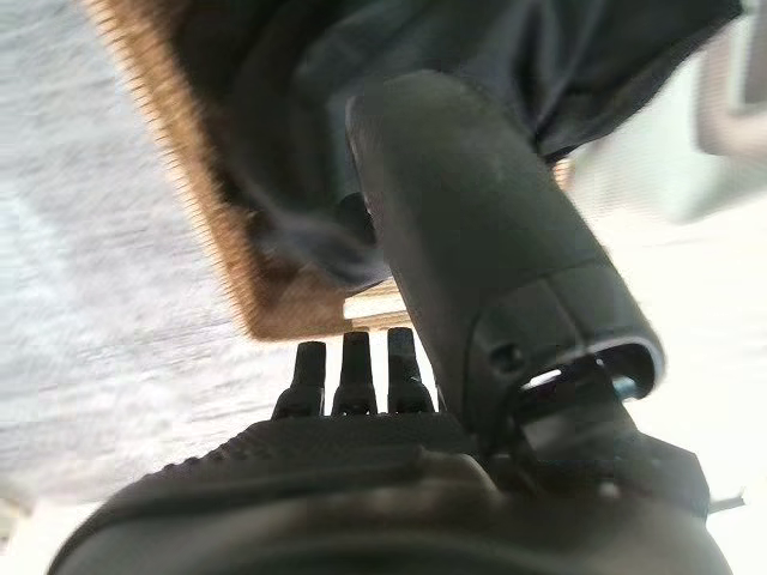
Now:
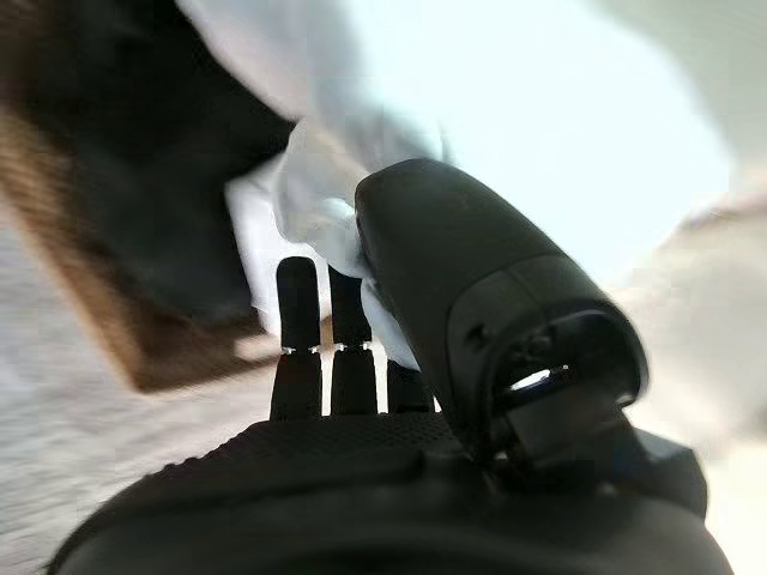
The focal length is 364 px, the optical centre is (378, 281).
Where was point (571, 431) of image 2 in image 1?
on the gripper
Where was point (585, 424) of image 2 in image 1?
on the gripper
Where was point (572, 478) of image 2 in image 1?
on the gripper
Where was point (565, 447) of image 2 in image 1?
on the gripper
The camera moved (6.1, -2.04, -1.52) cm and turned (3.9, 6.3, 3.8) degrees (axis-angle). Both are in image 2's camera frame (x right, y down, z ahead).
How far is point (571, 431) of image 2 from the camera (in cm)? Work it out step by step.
Same point in image 1: it moves with the camera, so can't triangulate
Depth ≈ 4.5 cm
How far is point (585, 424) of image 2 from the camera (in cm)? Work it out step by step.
Same point in image 1: it moves with the camera, so can't triangulate
Depth ≈ 4.5 cm
